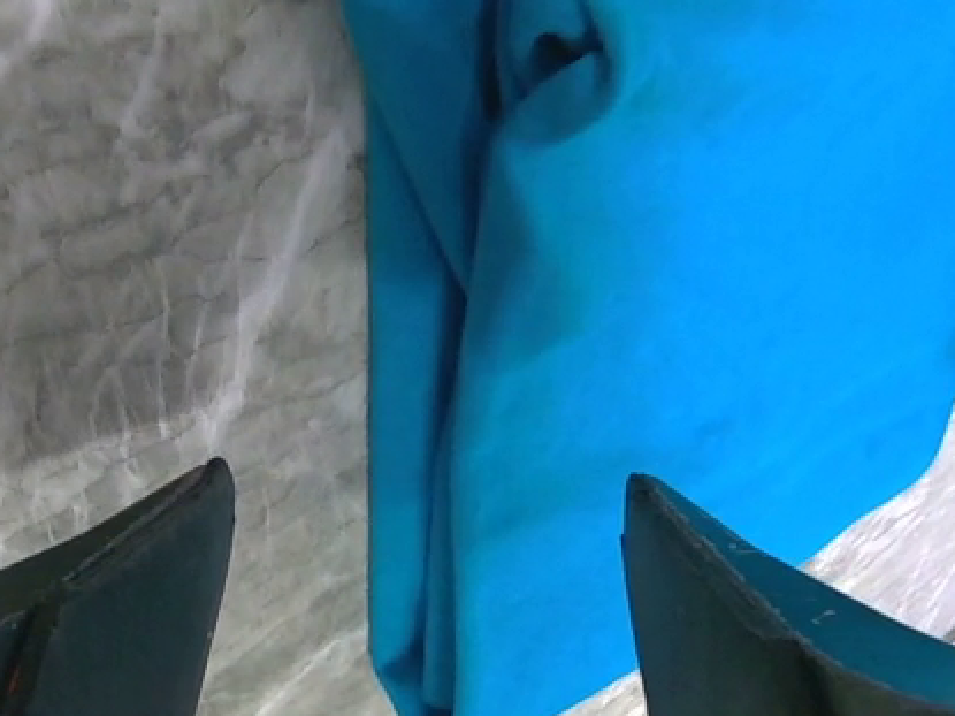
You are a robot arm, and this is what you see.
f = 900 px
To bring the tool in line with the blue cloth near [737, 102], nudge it right.
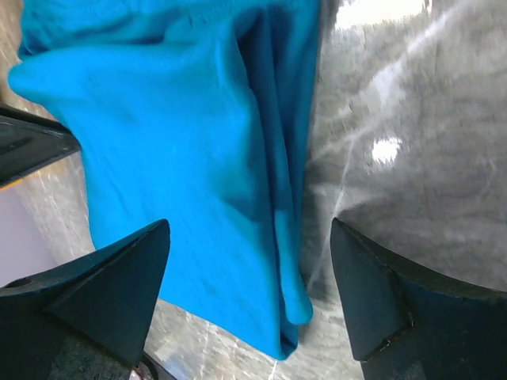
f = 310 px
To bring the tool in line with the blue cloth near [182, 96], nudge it left.
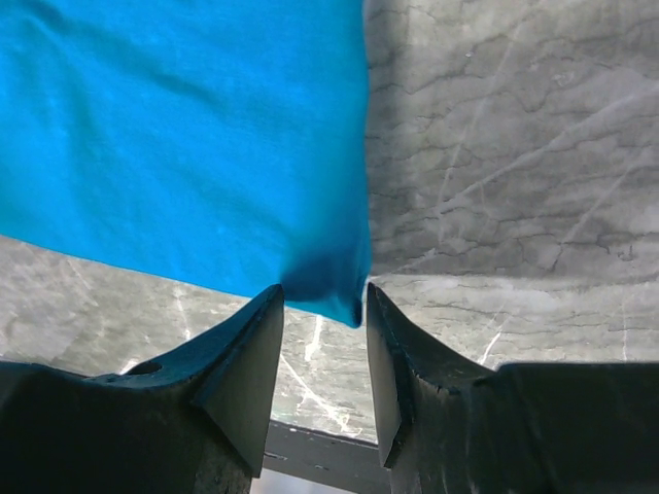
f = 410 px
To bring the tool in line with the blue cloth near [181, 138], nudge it left.
